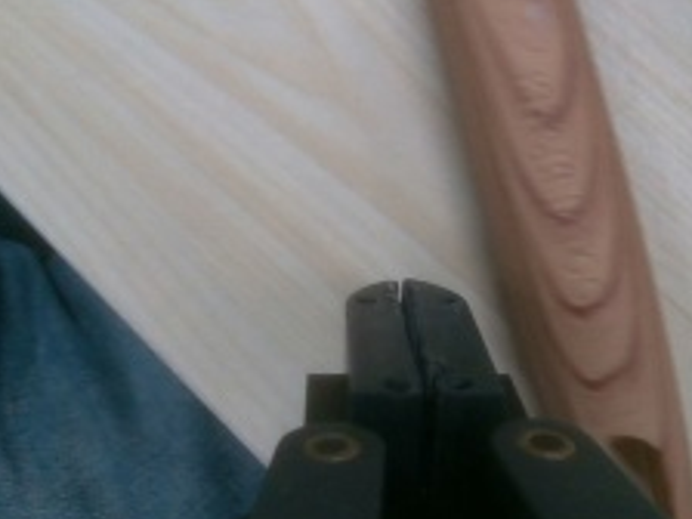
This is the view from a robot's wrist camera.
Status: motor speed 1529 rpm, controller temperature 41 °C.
Q1. Can you tell me whether point column 97, row 180 or the wooden handle at column 551, row 152 is closer to the camera? Tell me briefly.
A1. That would be the wooden handle at column 551, row 152.

Q2. Camera-to-point column 316, row 202 range? Tell me briefly.
A2. Depth: 5.2 in.

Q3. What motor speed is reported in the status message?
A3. The reported motor speed is 1529 rpm.

Q4. Determine whether point column 474, row 211 or point column 446, row 514 is closer to the camera. Tell me briefly.
A4. Point column 446, row 514 is nearer the lens.

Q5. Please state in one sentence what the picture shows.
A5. The picture shows a black two-fingered gripper above a pale wood-grained surface, with a long reddish-brown wooden piece on the right and blue fabric at the lower left.

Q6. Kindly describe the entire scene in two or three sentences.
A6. A pale surface with a streaked wood grain fills most of the view, and a long, reddish-brown wooden piece with curved grain lines lies along the right side. The dark fingers of a gripper enter from the bottom, close together. Blue, denim-like fabric is visible beyond the edge of the surface at the lower left.

Q7. the depth at point column 471, row 81? Tell me briefly.
A7. 4.8 in, roughly.

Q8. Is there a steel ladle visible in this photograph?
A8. No, there is not.

